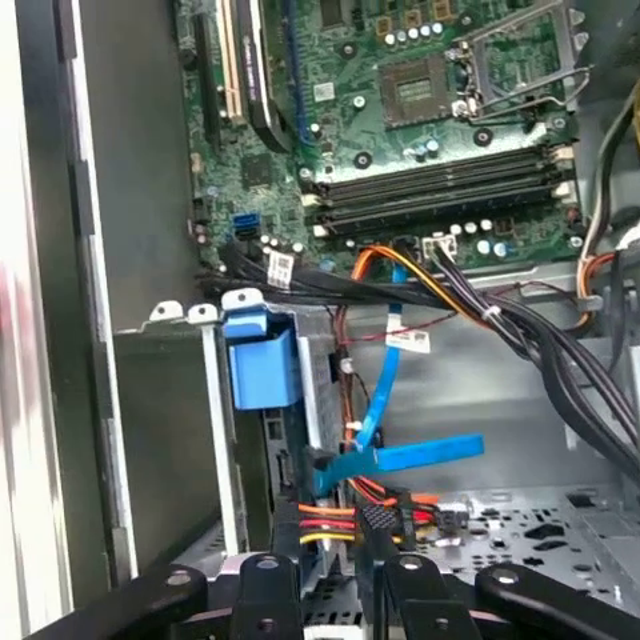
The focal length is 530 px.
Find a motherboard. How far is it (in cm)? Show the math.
Location: (356, 123)
Opposite edges: (188, 136), (575, 136)
Size in pixels = 575 − 188 = 387 px
Real size ≈ 24.9 cm
Distance = focal length × real size ÷ size in pixels = 530 × 24.9 ÷ 387 = 34.1 cm
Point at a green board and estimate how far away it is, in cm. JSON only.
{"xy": [243, 179], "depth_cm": 36.2}
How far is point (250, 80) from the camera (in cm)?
29.0
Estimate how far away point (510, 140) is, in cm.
32.1
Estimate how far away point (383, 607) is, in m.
0.105
